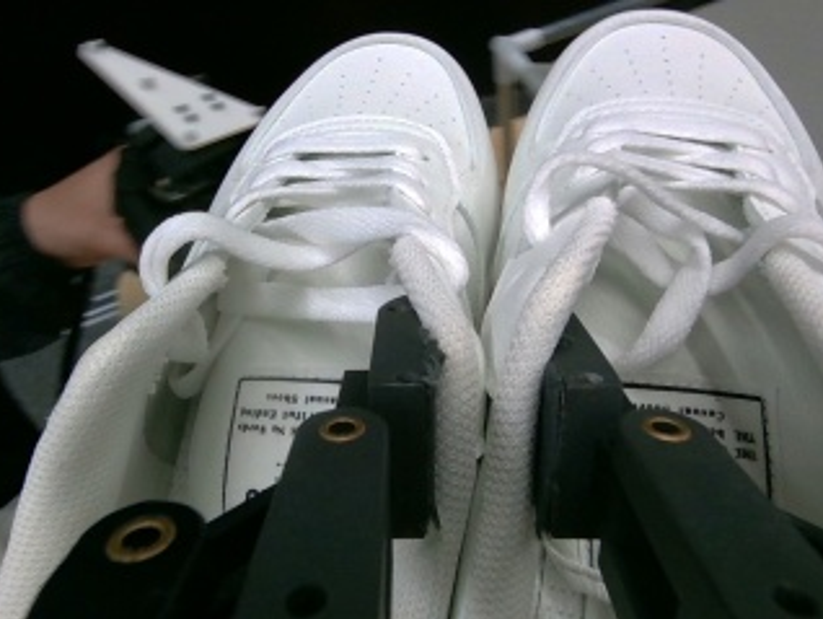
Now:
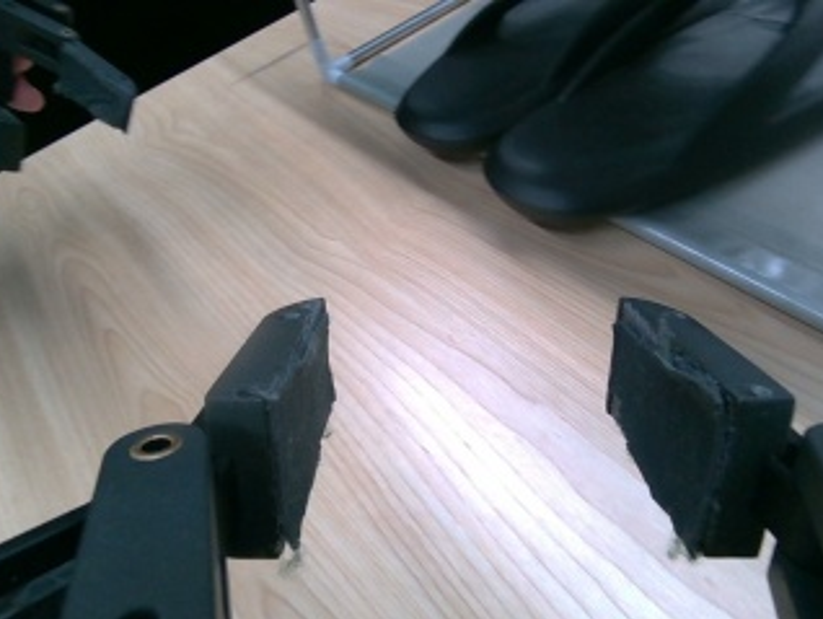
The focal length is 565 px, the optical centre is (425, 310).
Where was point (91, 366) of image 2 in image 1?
hidden
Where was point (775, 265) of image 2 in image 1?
out of view
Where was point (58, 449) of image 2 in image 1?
hidden
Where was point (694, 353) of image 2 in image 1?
on the gripper
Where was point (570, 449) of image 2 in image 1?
out of view
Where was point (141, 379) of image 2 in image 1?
hidden
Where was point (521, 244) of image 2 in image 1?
hidden
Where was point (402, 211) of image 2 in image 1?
hidden
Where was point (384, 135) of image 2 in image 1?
hidden
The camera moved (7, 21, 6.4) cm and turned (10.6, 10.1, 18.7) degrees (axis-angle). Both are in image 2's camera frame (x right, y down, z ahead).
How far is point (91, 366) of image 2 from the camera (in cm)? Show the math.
Same point in image 1: hidden, so can't triangulate
Depth: about 30.4 cm
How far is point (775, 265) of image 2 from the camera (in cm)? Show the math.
Same point in image 1: out of view, so can't triangulate
Depth: about 25.1 cm
